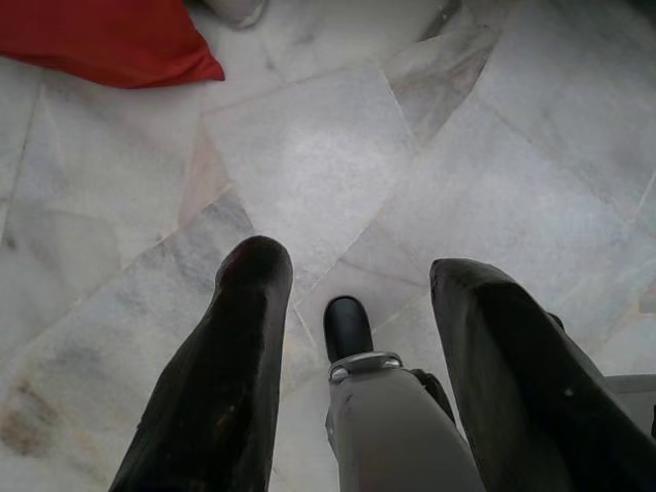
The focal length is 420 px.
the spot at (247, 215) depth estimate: 25.9 inches.
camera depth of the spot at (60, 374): 25.9 inches.
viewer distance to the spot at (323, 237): 25.8 inches.
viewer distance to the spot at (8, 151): 26.4 inches.
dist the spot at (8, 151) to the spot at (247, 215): 16.0 inches.
